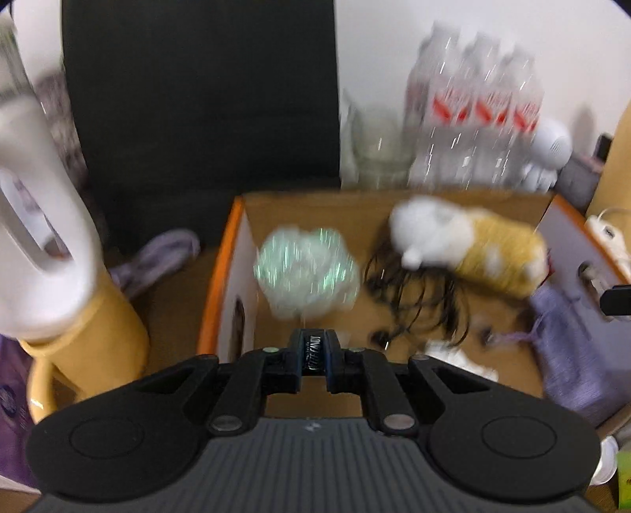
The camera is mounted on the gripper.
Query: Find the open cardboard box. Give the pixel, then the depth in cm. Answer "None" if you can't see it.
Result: 233,253, 19.2 centimetres
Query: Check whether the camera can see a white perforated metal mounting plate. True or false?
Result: false
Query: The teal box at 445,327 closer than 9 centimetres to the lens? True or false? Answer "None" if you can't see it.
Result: None
